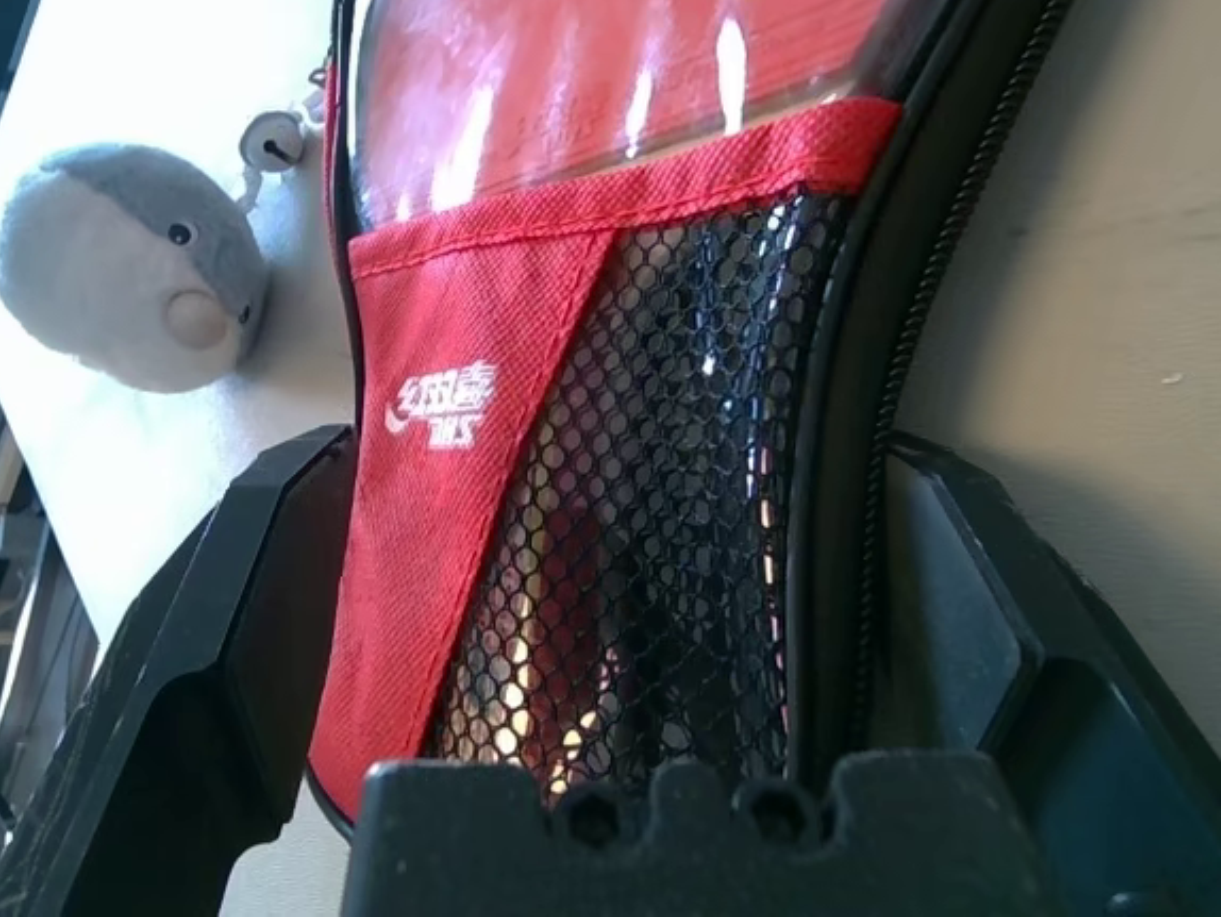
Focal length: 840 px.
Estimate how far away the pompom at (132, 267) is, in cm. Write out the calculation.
Actual size ≈ 6.8 cm
Edges: (87, 364), (185, 158)
Size in pixels = √((185 − 87)² + (364 − 158)²) = 228 px
Depth = focal length × actual size / size in pixels = 840 × 6.8 / 228 = 25.1 cm
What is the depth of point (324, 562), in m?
0.107
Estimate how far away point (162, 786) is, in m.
0.071
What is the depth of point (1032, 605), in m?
0.078
